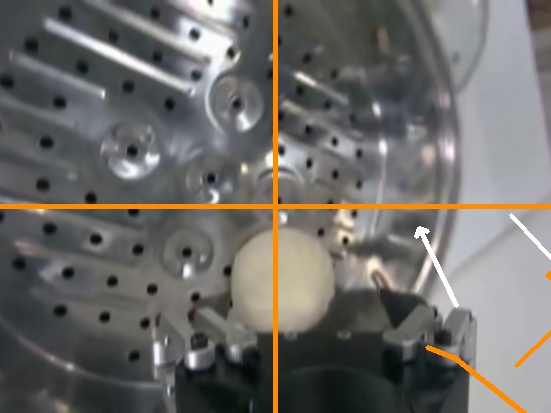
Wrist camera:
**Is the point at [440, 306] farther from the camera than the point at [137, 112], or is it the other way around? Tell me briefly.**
I think the point at [440, 306].

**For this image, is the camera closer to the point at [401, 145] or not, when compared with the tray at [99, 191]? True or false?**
false

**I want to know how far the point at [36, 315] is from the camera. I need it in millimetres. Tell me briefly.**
Roughly 212 millimeters from the viewpoint.

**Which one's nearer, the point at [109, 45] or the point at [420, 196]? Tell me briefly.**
The point at [109, 45].

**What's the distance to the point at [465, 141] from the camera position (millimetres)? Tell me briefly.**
Somewhere near 541 millimeters.

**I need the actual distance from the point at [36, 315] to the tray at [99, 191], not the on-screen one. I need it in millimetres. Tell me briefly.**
About 78 millimeters apart.

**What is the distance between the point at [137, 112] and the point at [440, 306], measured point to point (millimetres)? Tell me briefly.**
About 485 millimeters.

